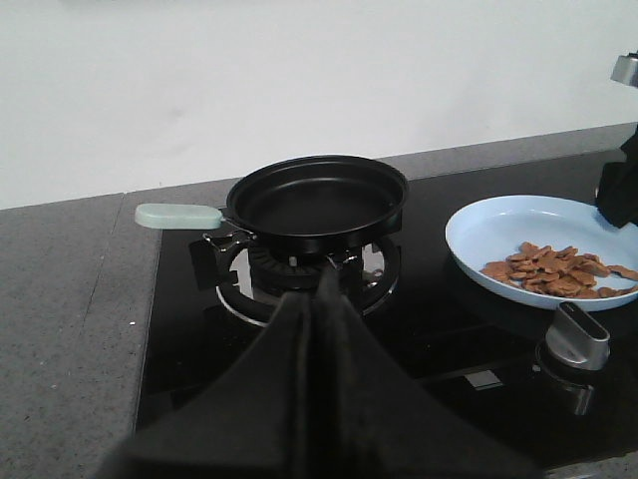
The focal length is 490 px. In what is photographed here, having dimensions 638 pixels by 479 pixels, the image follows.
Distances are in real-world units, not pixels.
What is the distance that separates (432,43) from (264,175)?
341 millimetres

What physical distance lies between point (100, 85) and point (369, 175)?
0.37 metres

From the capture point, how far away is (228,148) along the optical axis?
0.69m

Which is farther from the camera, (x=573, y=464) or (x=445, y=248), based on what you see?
(x=445, y=248)

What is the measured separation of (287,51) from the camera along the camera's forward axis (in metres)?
0.64

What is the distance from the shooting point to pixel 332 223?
1.474ft

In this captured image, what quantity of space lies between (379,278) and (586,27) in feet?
1.77

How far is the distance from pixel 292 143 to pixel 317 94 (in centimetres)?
7.8

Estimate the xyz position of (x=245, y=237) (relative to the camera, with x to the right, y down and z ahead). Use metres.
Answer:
(-0.066, 0.017, 0.432)

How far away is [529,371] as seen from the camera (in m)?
0.36

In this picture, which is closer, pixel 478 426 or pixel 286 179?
pixel 478 426

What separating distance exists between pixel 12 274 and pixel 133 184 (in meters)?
0.21

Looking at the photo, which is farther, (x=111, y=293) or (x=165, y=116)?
(x=165, y=116)

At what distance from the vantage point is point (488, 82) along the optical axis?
72.5 cm

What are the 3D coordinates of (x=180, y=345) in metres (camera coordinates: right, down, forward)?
(-0.114, 0.105, 0.403)

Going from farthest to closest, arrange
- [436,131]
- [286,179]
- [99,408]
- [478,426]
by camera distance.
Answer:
[436,131]
[286,179]
[99,408]
[478,426]

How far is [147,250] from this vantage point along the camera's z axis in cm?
54.5

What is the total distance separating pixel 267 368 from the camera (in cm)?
8.1

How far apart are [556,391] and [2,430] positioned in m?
0.39

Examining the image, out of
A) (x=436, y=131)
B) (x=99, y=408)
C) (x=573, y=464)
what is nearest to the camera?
(x=573, y=464)

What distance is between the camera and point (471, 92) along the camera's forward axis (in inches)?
28.64

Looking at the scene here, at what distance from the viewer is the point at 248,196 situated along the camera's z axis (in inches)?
18.78

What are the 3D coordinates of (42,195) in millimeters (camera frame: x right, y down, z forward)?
(-373, -30, 662)
